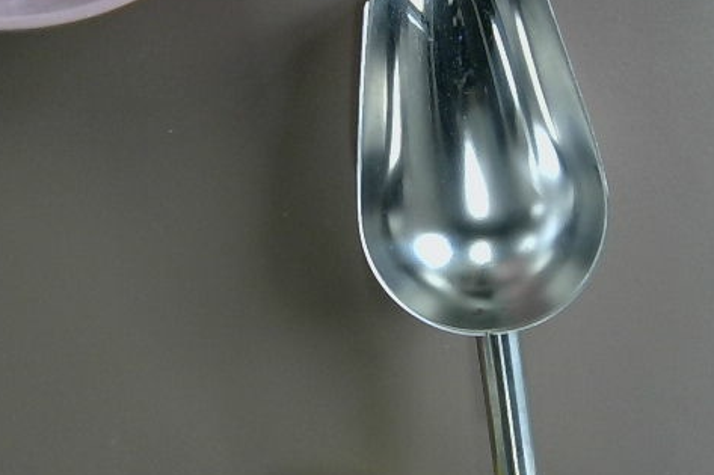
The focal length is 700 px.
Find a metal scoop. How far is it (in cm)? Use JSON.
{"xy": [482, 189], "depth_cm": 28.7}
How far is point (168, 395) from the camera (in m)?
0.333
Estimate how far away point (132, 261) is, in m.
0.314
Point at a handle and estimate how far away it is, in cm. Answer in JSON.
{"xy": [501, 364], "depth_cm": 28.0}
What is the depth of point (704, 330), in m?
0.333
